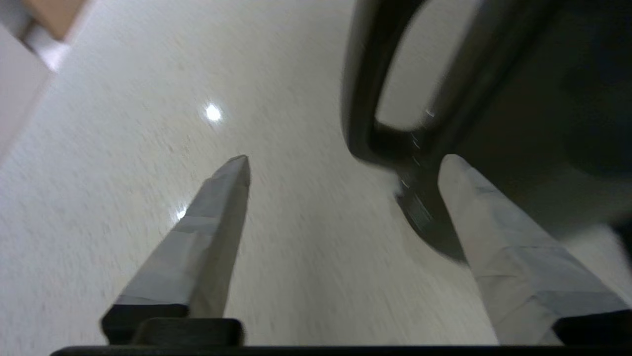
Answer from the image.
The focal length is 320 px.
Q1. the surface at (296, 298) or the handle at (368, 99) nearer to camera
Return JSON.
A1. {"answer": "handle at (368, 99)"}

Q2. How far from the surface at (279, 248) is the handle at (368, 99), in cm? Return JSON.
A2. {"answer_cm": 15.8}

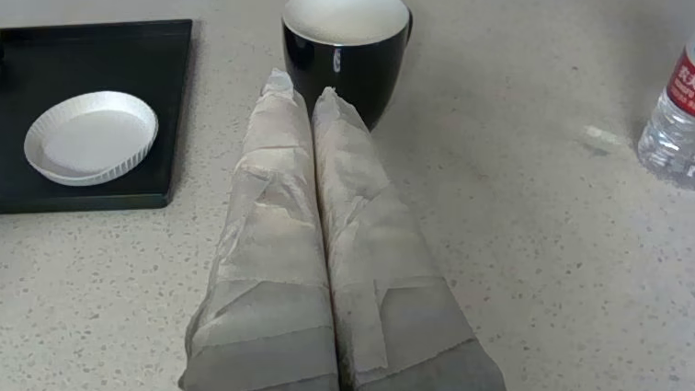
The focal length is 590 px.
Q3. the surface at (660, 262) or the surface at (171, 87) nearer to camera
Return JSON.
A3. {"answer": "surface at (660, 262)"}

Q4. How far from the surface at (171, 87) is the surface at (605, 43), in cm? Return JSON.
A4. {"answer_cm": 38.3}

